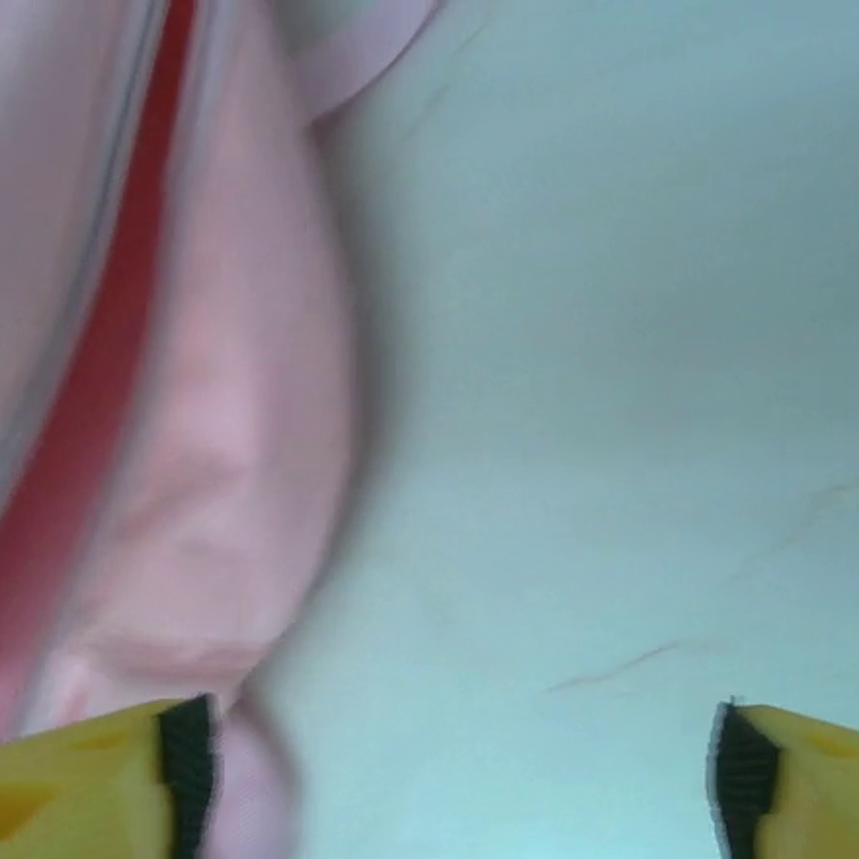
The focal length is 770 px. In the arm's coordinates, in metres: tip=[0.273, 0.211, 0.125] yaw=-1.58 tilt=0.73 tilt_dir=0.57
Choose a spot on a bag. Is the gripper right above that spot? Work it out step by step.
Bag: at (96, 385)
Spot straight below the gripper: (658, 653)
Offset right in the image: about -0.144 m
Offset up in the image: about 0.071 m
Image right, in the arm's axes = (cos(yaw), sin(yaw)) = (cos(-1.58), sin(-1.58)) = (-0.009, -1.000)
Image up, in the arm's axes = (-sin(yaw), cos(yaw)) = (1.000, -0.009)
Move = offset right * image right + offset up * image up = -0.144 * (-0.009, -1.000) + 0.071 * (1.000, -0.009) = (0.072, 0.143) m
Target = tip + move = (0.273, 0.211) + (0.072, 0.143) = (0.345, 0.354) m
Distance to move = sqrt(0.072^2 + 0.143^2) = 0.160 m
Lined up (within 0.02 m)? 0.160 >= 0.02, so no
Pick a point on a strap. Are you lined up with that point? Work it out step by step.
Strap: at (344, 63)
Spot straight below the gripper: (658, 653)
Offset right in the image: about -0.098 m
Offset up in the image: about 0.188 m
Image right, in the arm's axes = (cos(yaw), sin(yaw)) = (cos(-1.58), sin(-1.58)) = (-0.009, -1.000)
Image up, in the arm's axes = (-sin(yaw), cos(yaw)) = (1.000, -0.009)
Move = offset right * image right + offset up * image up = -0.098 * (-0.009, -1.000) + 0.188 * (1.000, -0.009) = (0.189, 0.096) m
Target = tip + move = (0.273, 0.211) + (0.189, 0.096) = (0.462, 0.307) m
Distance to move = sqrt(0.189^2 + 0.096^2) = 0.212 m
Lined up (within 0.02 m)? 0.212 >= 0.02, so no
